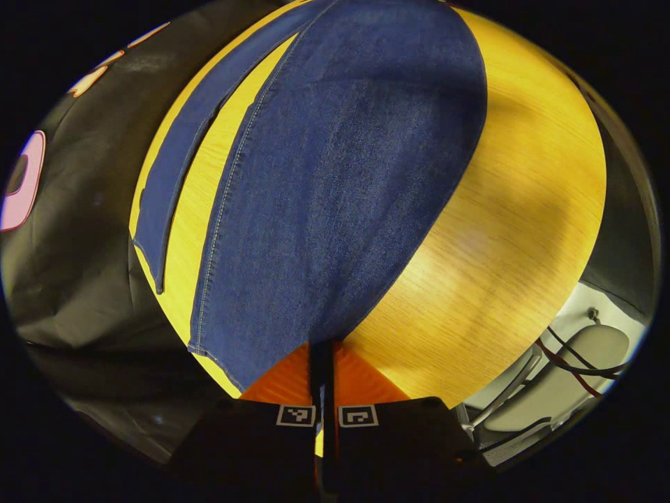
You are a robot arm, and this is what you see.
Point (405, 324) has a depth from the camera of eleven centimetres.
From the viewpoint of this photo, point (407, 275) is eleven centimetres away.
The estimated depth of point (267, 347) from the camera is sixteen centimetres.
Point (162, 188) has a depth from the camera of twenty-six centimetres.
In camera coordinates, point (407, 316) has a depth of eleven centimetres.
